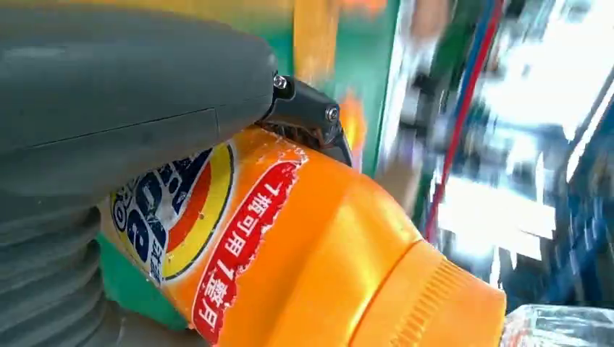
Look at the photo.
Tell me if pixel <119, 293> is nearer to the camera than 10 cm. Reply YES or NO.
NO.
